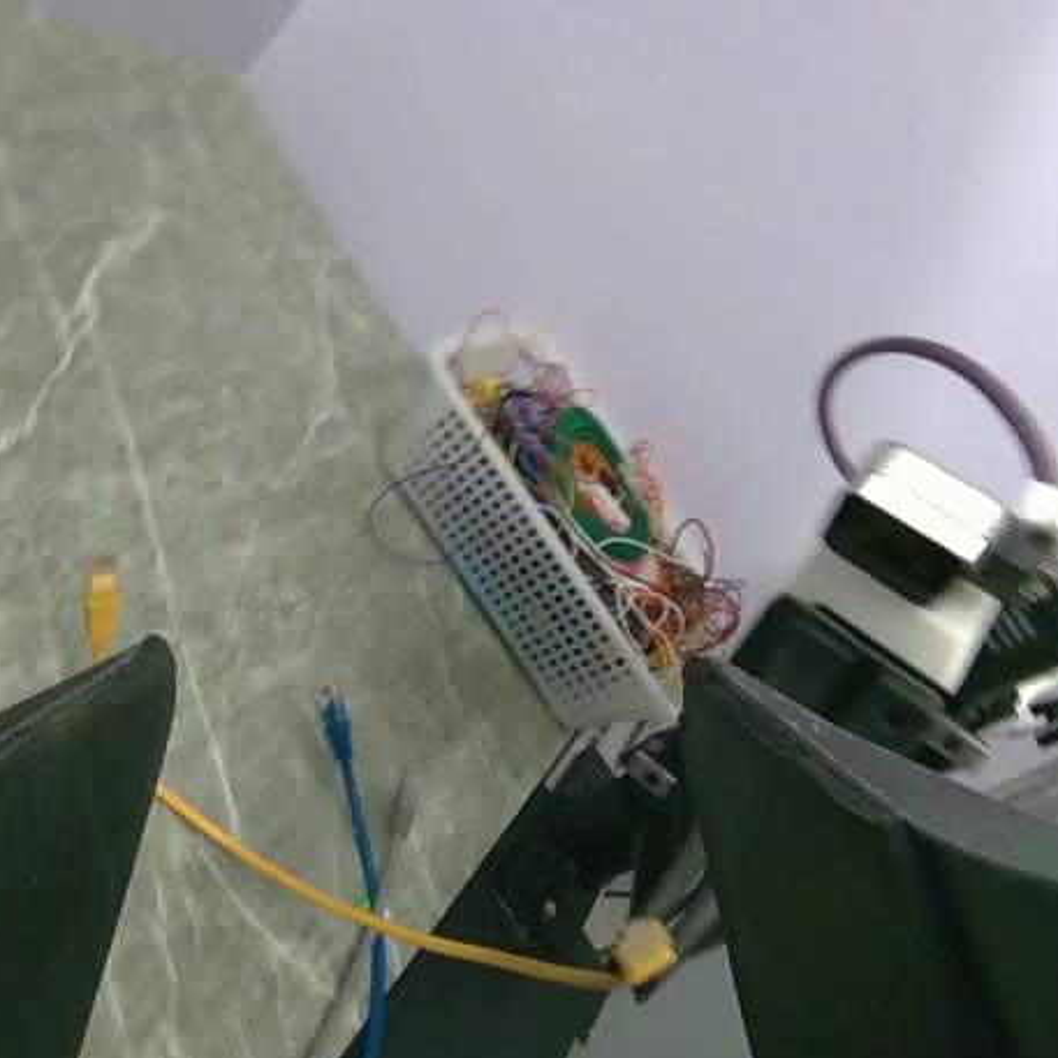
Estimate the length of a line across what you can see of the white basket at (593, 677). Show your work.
Actual size ≈ 28.5 cm
Edge pixels: (421, 395), (610, 722)
Apparent size = √((610 - 421)² + (722 - 395)²) = 378 px
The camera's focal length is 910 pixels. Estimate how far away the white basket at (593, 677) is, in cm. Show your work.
Depth = focal length · actual size / apparent size = 910 · 28.5 / 378 = 68.6 cm
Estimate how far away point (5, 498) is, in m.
0.446
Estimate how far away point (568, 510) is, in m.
0.710
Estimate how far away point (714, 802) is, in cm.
13.0
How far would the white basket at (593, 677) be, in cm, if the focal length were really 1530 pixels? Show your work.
Depth = focal length · actual size / apparent size = 1530 · 28.5 / 378 = 115.4 cm
